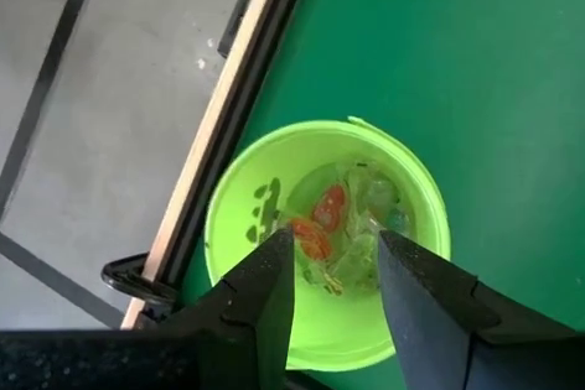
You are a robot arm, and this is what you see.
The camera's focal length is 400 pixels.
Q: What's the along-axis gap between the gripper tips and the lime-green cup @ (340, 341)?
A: Around 110 mm forward.
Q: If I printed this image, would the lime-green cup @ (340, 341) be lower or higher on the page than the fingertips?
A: The lime-green cup @ (340, 341) is lower in the image.
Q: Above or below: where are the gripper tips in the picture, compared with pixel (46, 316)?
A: The gripper tips appear above pixel (46, 316) in the picture.
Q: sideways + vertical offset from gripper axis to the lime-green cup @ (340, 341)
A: The sideways and vertical offset from the gripper's axis to the lime-green cup @ (340, 341) is 15 mm to the right and 132 mm down.
